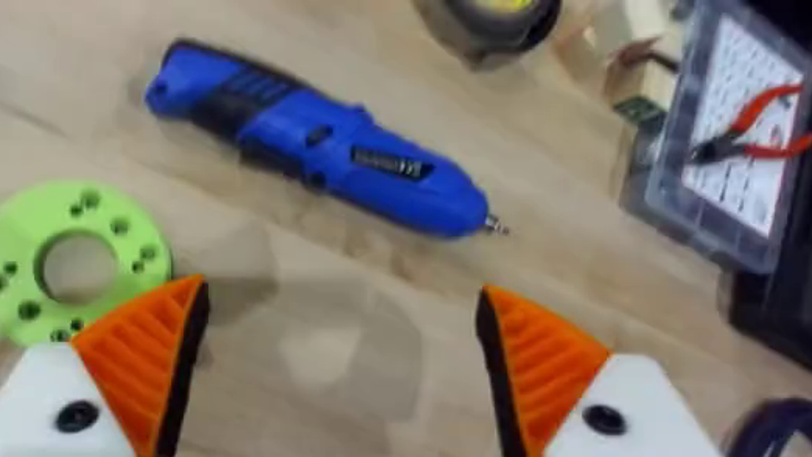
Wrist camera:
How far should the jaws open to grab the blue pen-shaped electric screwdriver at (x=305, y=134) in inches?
1.9 inches
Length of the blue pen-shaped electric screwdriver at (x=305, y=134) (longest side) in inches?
7.8 inches
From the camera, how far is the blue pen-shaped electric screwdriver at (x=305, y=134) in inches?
11.9 inches
